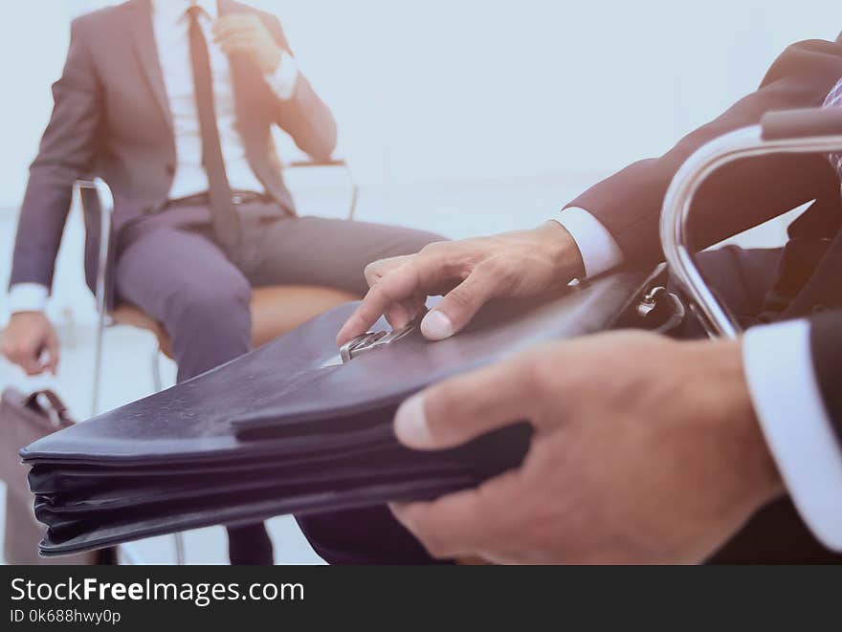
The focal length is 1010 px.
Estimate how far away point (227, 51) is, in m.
2.022
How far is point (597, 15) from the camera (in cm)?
186.2
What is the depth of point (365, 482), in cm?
76.4
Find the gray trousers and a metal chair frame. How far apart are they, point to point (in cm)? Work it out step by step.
Gray trousers: at (227, 280), depth ≈ 170.4 cm
Metal chair frame: at (100, 294), depth ≈ 185.0 cm
Difference across the image ≈ 26.1 cm
Depth difference = 185.0 - 170.4 = 14.6 cm
Straight-line distance = √(difference across the image² + depth difference²) = √(26.1² + 14.6²) = 29.9 cm
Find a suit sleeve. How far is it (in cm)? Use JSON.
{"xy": [57, 165], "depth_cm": 198.1}
